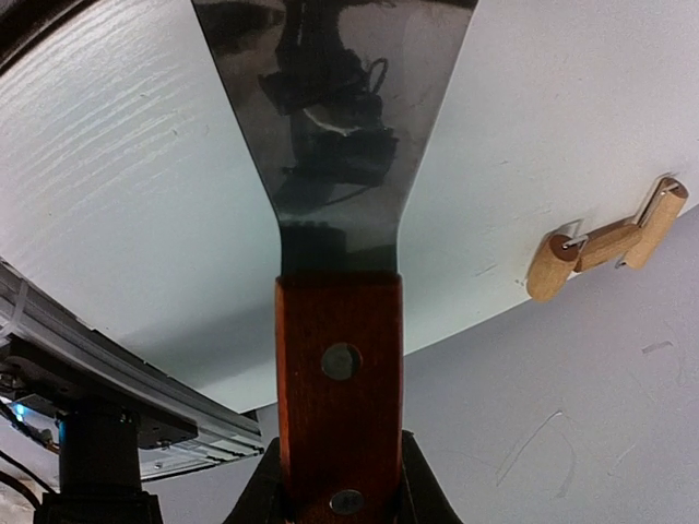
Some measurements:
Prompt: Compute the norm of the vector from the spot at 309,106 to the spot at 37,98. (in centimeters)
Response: 10.2 centimeters.

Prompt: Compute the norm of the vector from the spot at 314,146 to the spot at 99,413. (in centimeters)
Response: 24.2 centimeters.

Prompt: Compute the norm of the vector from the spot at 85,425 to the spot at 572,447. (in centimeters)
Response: 40.9 centimeters.

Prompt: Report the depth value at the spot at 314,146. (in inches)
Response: 3.1 inches.

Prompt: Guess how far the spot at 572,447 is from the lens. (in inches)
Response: 11.2 inches.

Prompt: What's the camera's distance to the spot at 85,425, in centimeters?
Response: 19.6 centimeters.

